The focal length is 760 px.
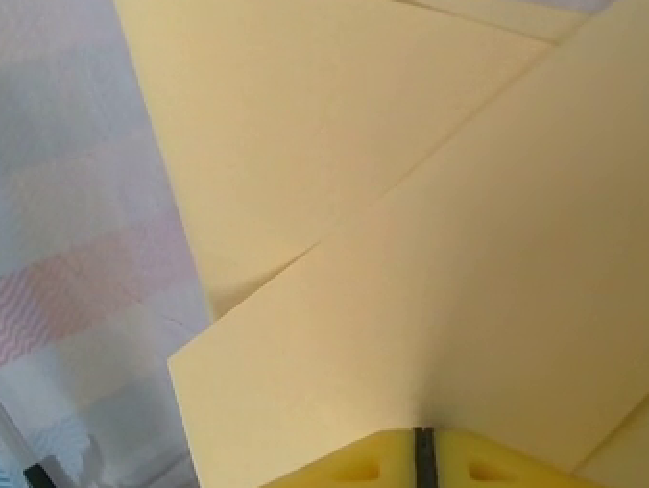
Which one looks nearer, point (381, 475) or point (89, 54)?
point (381, 475)

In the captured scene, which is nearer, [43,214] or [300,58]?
[300,58]

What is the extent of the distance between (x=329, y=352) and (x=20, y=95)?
13.2cm

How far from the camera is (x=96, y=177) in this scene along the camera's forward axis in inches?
6.56

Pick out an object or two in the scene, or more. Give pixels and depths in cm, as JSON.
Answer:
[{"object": "yellow paper", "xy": [582, 225], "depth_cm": 6.1}]

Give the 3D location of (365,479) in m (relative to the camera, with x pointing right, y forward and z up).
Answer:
(0.004, 0.081, -0.025)

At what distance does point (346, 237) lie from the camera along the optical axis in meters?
0.083

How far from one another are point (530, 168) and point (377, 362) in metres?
0.034

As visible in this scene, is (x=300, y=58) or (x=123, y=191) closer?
(x=300, y=58)

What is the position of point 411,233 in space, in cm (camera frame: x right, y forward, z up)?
(0.9, 7.5, 0.1)

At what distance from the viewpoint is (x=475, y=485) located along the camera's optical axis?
7.6 cm

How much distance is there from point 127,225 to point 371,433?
88mm

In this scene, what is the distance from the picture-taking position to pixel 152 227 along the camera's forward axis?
0.151 m

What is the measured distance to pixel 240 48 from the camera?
8.0 cm

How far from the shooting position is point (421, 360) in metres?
0.082

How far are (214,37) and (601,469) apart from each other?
2.32 inches

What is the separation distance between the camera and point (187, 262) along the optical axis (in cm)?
14.3

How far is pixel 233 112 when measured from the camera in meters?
0.085
